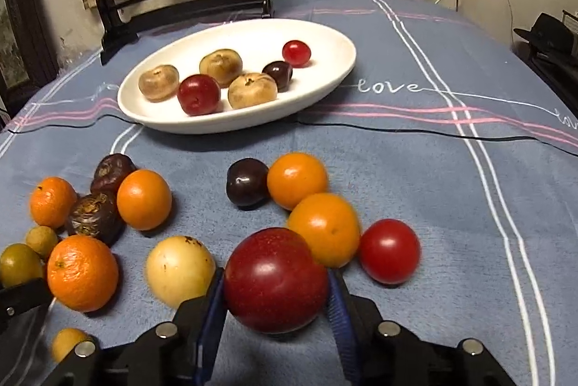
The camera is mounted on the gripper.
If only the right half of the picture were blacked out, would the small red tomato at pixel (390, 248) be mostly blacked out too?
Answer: yes
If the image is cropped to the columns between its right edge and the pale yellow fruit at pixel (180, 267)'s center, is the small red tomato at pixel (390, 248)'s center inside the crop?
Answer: yes
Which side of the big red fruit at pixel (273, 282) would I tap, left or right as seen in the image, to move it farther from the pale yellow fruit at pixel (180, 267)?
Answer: left
